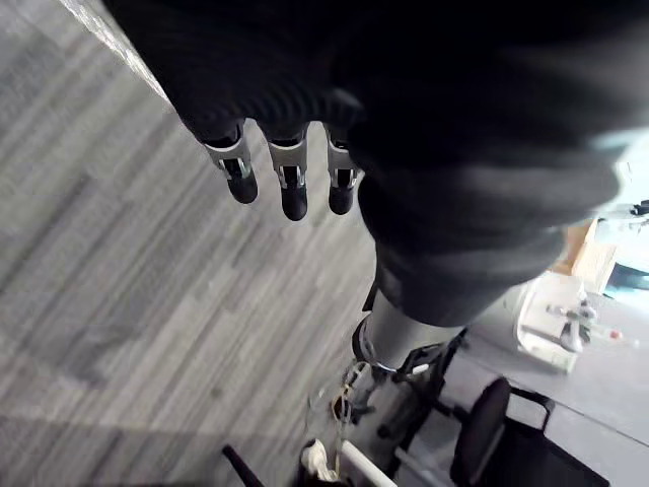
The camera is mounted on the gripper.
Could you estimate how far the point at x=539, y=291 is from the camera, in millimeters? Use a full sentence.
Relative to the camera, the point at x=539, y=291 sits at a depth of 1499 millimeters.
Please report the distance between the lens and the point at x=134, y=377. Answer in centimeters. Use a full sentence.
In camera coordinates, the point at x=134, y=377 has a depth of 73.6 centimeters.
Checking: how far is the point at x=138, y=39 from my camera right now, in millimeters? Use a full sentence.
Relative to the camera, the point at x=138, y=39 sits at a depth of 65 millimeters.
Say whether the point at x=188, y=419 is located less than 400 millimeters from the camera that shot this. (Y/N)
N.
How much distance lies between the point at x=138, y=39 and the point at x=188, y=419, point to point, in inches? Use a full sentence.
The vector from the point at x=138, y=39 to the point at x=188, y=419 has a length of 40.4 inches.
